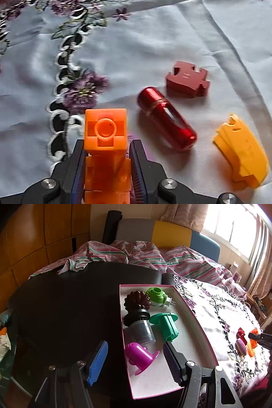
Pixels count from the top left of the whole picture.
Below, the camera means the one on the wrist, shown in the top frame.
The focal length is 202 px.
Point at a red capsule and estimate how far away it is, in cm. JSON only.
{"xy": [167, 118], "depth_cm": 17.5}
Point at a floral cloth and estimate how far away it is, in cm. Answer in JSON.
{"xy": [178, 26], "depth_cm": 26.4}
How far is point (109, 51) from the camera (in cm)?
26.9
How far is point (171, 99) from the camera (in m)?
0.21
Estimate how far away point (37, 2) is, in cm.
39.7
